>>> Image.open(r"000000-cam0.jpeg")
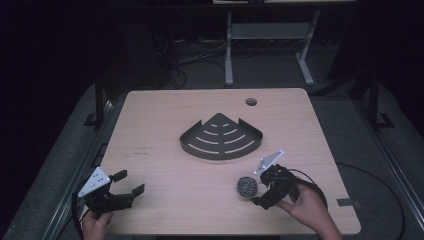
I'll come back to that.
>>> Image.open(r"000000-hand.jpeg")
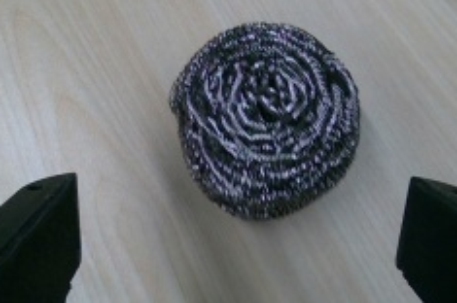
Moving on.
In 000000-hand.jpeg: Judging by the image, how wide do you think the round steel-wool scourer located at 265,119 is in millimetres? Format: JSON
{"answer_mm": 56}

